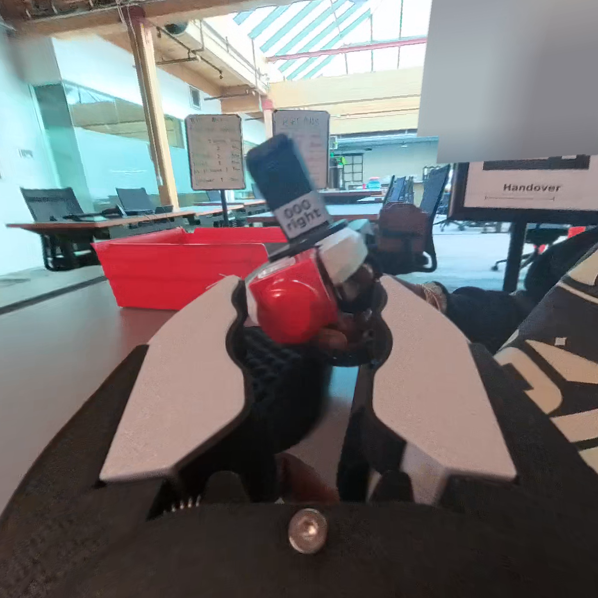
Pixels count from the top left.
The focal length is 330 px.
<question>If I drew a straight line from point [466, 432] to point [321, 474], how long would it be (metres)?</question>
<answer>about 0.154 metres</answer>
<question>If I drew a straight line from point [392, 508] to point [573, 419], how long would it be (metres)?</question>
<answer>about 0.202 metres</answer>
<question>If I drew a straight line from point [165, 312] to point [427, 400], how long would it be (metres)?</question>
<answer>about 0.494 metres</answer>
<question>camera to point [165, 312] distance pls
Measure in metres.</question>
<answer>about 0.511 metres</answer>
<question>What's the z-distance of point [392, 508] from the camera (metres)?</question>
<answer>about 0.051 metres</answer>
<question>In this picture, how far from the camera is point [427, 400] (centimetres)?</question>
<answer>about 7.3 centimetres</answer>
